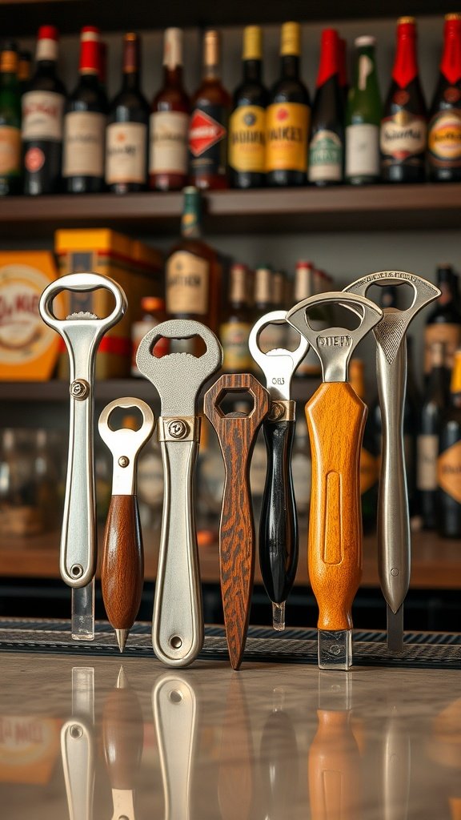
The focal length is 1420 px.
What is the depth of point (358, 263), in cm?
264.2
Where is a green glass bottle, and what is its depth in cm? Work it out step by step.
Position in the image: (363, 118)
Opposite edges: (362, 183), (366, 36)
Span in the image = √((366 - 362)² + (183 - 36)²) = 147 px
Real span ≈ 25.8 cm
Distance from the camera = focal length × real span / span in the image = 1420 × 25.8 / 147 = 249.2 cm
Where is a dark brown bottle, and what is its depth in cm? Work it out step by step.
Position in the image: (404, 114)
Opposite edges: (402, 181), (407, 18)
Span in the image = √((407 - 402)² + (181 - 18)²) = 163 px
Real span ≈ 27.7 cm
Distance from the camera = focal length × real span / span in the image = 1420 × 27.7 / 163 = 241.3 cm
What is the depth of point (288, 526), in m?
1.31
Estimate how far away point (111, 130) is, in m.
2.48
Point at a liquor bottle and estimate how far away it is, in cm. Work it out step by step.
Position in the image: (431, 436)
Opposite edges: (425, 527), (438, 342)
Span in the image = √((438 - 425)² + (527 - 342)²) = 185 px
Real span ≈ 32.4 cm
Distance from the camera = focal length × real span / span in the image = 1420 × 32.4 / 185 = 248.7 cm
